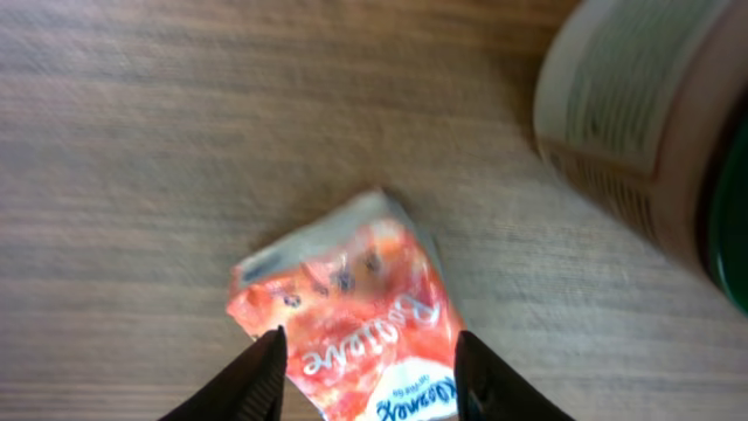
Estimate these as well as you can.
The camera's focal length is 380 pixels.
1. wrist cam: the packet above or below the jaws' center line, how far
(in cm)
up by 1.1
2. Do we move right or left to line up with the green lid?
right
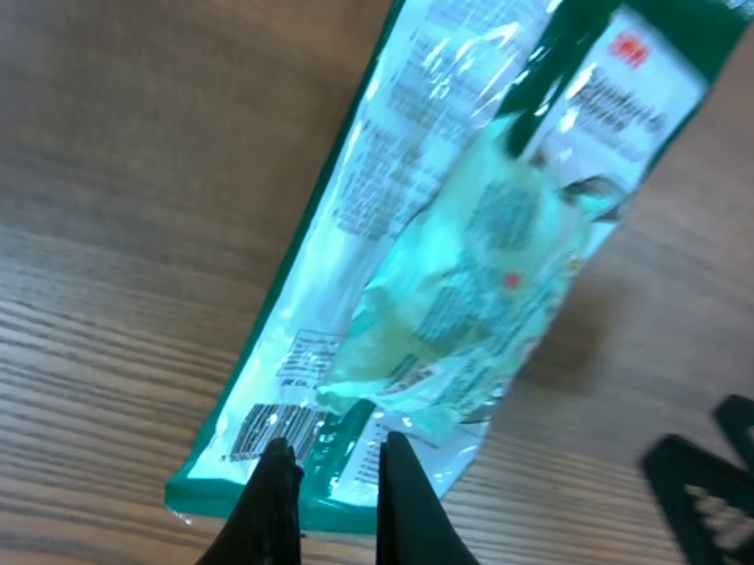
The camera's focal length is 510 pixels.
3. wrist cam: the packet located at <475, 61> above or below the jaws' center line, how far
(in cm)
up by 6.3
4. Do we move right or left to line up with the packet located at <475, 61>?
right
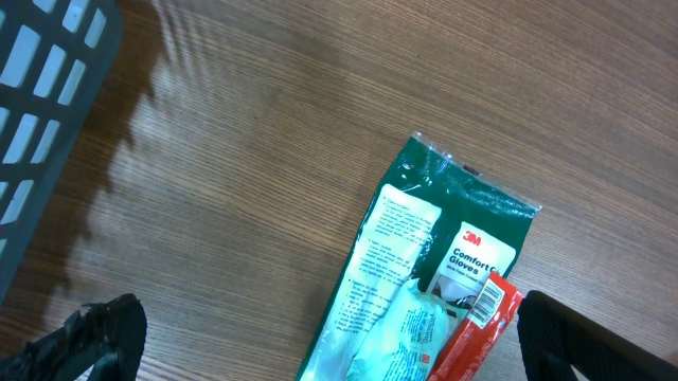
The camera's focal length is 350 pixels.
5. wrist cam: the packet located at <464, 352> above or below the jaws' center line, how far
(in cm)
down by 13.2
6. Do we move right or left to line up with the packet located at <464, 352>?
right
